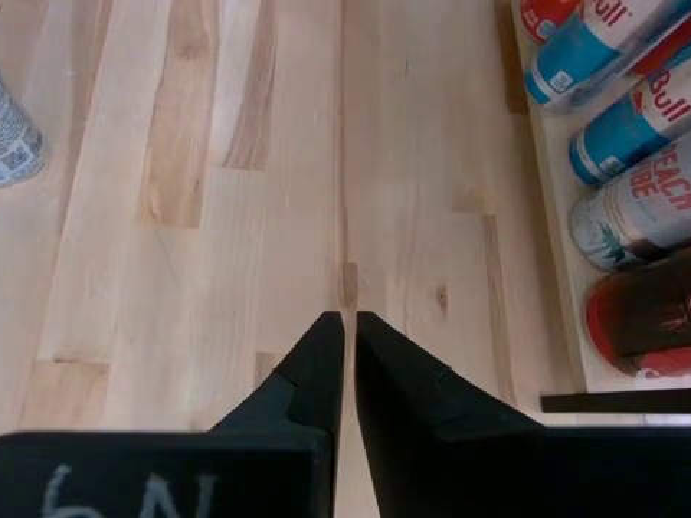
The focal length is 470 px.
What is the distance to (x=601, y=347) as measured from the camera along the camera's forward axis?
0.290 metres

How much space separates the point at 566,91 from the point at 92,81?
1.110 feet

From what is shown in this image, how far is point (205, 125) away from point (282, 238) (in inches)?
4.08

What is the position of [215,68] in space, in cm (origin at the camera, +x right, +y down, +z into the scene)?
(-10.1, -14.8, 35.4)

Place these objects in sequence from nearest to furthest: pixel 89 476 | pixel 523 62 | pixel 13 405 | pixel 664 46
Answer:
pixel 89 476, pixel 13 405, pixel 664 46, pixel 523 62

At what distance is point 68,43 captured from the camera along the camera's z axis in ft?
1.092

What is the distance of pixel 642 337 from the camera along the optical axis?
0.260 metres

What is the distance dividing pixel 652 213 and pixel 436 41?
23.9 centimetres

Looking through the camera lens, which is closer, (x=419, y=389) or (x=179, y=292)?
(x=419, y=389)

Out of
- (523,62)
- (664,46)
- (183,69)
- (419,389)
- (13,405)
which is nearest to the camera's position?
(419,389)

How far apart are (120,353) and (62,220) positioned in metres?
0.097

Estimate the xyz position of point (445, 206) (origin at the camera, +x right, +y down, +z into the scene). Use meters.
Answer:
(0.075, -0.040, 0.361)

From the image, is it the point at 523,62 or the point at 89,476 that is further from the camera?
the point at 523,62

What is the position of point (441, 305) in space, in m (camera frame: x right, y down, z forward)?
(0.066, 0.033, 0.335)

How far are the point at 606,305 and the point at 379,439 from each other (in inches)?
9.86

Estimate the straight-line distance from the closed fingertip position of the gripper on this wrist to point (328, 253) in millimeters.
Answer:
220

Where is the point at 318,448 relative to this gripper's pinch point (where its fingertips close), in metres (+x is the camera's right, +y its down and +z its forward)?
(-0.004, -0.002, -0.073)

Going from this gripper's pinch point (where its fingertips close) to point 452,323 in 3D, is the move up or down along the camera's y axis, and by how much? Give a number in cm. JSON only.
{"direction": "down", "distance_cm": 2.7}

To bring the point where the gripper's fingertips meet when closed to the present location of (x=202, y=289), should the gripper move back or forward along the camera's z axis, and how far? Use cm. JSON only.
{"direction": "forward", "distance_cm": 19.1}

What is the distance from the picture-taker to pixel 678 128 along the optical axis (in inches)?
10.48

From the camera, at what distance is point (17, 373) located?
0.857 feet

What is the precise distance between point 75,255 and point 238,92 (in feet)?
0.550

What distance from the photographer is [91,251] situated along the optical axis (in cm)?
29.2

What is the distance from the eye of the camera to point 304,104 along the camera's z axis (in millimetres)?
362

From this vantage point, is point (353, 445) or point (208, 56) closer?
point (353, 445)

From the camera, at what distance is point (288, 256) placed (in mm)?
321

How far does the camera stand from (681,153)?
242mm
